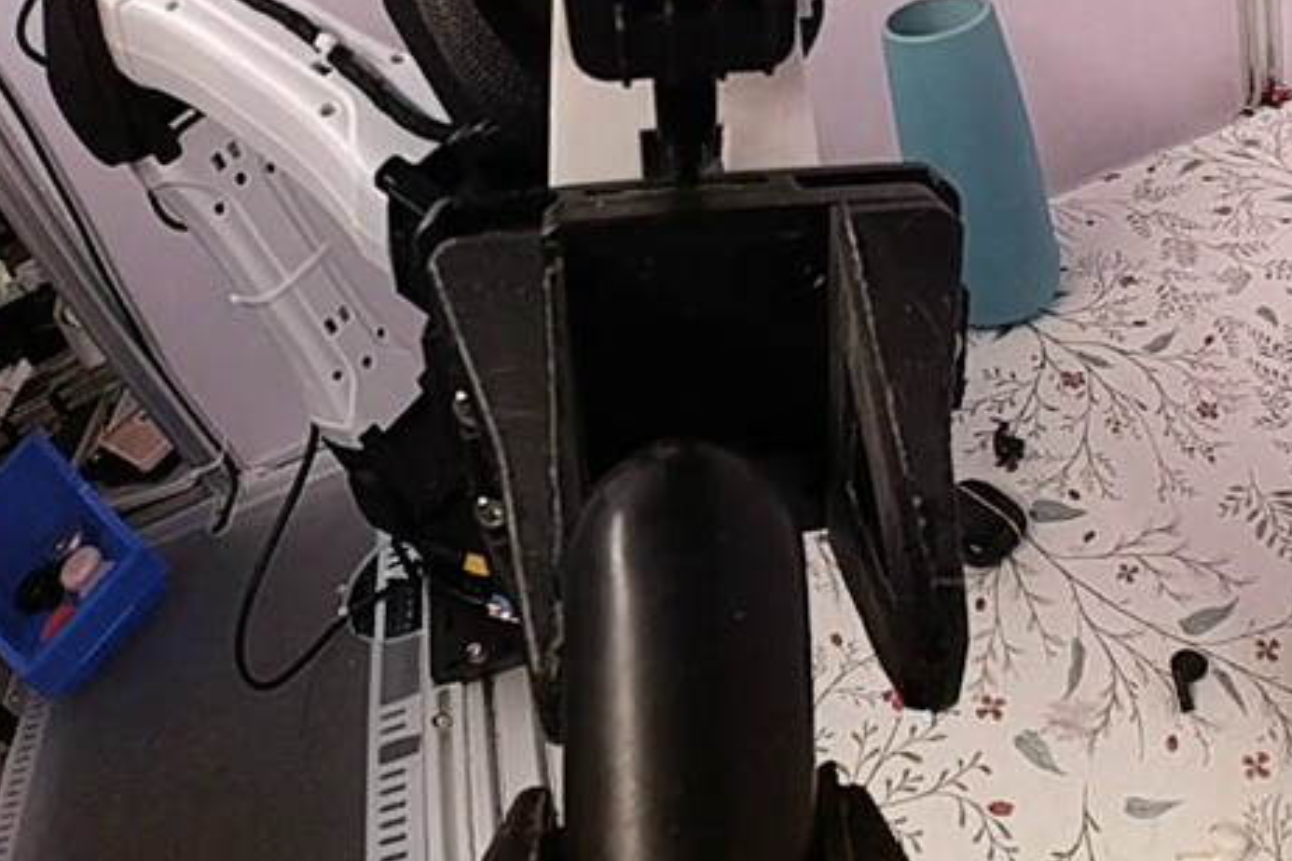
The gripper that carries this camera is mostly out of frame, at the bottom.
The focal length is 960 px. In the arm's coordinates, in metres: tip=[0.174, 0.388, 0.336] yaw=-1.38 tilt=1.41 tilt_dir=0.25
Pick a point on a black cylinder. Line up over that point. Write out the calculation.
Black cylinder: pixel (689, 795)
Where the gripper would land: (695, 829)
Error right in the image ≈ 0.007 m
Error up in the image ≈ -0.008 m, ignoring height (the point only appears above the landing spot because of the viewpoint)
Image right, in the arm's axes = (cos(yaw), sin(yaw)) = (cos(-1.38), sin(-1.38)) = (0.190, -0.982)
Image up, in the arm's axes = (-sin(yaw), cos(yaw)) = (0.982, 0.190)
Move = error right · image right + error up · image up = 0.007 · (0.190, -0.982) + (-0.008) · (0.982, 0.190) = (-0.007, -0.008) m
Target = tip + move = (0.174, 0.388) + (-0.007, -0.008) = (0.167, 0.380) m
Distance to move = √((-0.007)² + (-0.008)²) = 0.011 m
Lined up to begin with (within 0.02 m)? 0.011 < 0.02, so yes
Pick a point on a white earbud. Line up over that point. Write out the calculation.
White earbud: pixel (1229, 842)
Where the gripper would land: (695, 829)
Error right in the image ≈ 0.133 m
Error up in the image ≈ 0.091 m
Image right, in the arm's axes = (cos(yaw), sin(yaw)) = (cos(-1.38), sin(-1.38)) = (0.190, -0.982)
Image up, in the arm's axes = (-sin(yaw), cos(yaw)) = (0.982, 0.190)
Move = error right · image right + error up · image up = 0.133 · (0.190, -0.982) + 0.091 · (0.982, 0.190) = (0.115, -0.113) m
Target = tip + move = (0.174, 0.388) + (0.115, -0.113) = (0.289, 0.275) m
Distance to move = √(0.115² + (-0.113)²) = 0.161 m
Lined up to begin with (within 0.02 m)? 0.161 ≥ 0.02, so no
